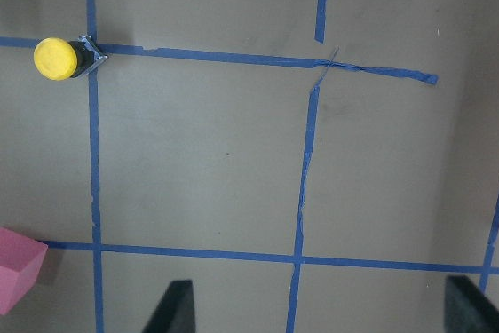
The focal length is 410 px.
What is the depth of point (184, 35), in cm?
43.9
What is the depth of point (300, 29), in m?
0.440
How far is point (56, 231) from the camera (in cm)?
49.0
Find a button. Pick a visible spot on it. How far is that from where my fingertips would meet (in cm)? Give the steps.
Where the fingertips would meet: at (316, 287), depth ≈ 16.0 cm
Button: at (59, 58), depth ≈ 37.1 cm
Forward = object depth − fingertip depth = 37.1 − 16.0 = 21.1 cm
Right of the fingertips ≈ -21.5 cm
Down from the fingertips ≈ -13.1 cm
Distance = √(forward² + right² + down²) = √(21.1² + (-21.5)² + (-13.1)²) = 32.8 cm
